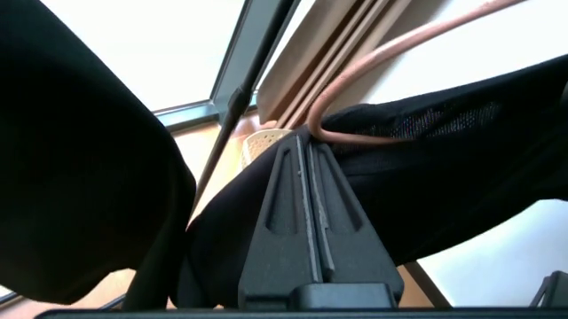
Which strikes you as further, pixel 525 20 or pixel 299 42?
pixel 299 42

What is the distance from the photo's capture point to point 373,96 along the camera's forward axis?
1.345 m

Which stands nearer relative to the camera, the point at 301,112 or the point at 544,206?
the point at 544,206

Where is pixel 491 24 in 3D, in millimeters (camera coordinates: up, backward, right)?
(450, -941, 699)

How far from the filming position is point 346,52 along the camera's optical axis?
1159 millimetres

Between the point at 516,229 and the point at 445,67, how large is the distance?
0.679m

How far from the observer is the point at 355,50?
117.0 centimetres

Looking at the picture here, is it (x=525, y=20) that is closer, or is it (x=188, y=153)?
(x=525, y=20)

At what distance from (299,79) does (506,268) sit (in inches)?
46.62

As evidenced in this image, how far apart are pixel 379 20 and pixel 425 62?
0.823ft

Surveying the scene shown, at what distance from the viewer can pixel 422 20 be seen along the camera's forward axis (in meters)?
1.043

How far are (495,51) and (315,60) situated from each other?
64.9cm

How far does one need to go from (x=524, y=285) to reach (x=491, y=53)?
3.008ft

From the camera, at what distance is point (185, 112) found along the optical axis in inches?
55.99

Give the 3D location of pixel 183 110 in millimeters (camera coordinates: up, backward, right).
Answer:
(246, -1422, -476)

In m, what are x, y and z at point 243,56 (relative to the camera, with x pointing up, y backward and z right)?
(0.444, -1.229, -0.155)

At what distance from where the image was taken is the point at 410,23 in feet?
3.541

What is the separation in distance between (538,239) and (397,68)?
0.841 m

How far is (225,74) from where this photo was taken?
1363mm

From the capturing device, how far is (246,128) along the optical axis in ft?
5.320

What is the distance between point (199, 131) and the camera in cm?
144.9
